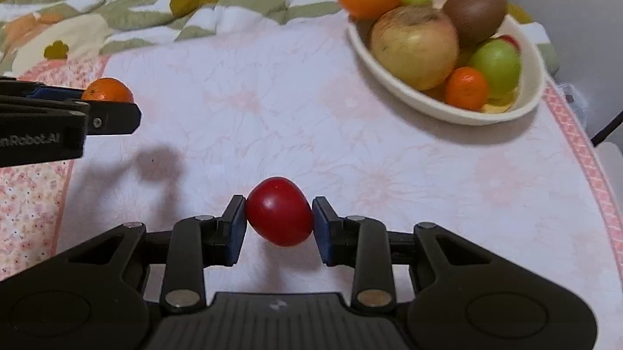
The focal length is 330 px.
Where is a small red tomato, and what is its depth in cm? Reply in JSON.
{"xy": [278, 211], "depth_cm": 12.7}
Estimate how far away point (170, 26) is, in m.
0.672
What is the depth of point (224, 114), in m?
0.268
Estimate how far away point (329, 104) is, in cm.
26.5
